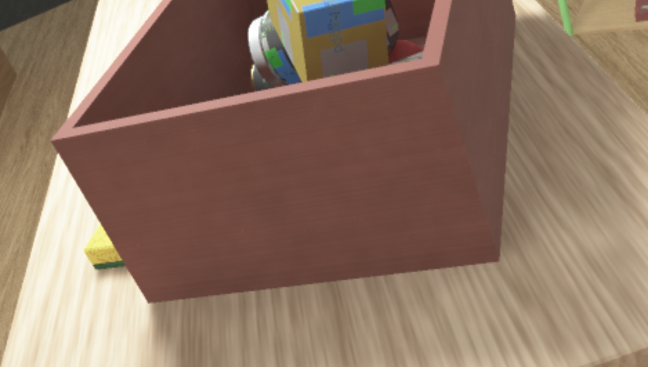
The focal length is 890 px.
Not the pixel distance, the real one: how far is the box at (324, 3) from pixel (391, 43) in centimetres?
roughly 17.8 cm
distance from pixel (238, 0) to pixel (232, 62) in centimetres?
roughly 8.2 cm
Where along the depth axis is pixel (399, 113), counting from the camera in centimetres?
roughly 58.9 cm
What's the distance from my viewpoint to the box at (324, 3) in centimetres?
roughly 62.9 cm
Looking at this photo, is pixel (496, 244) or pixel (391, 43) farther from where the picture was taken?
pixel (391, 43)
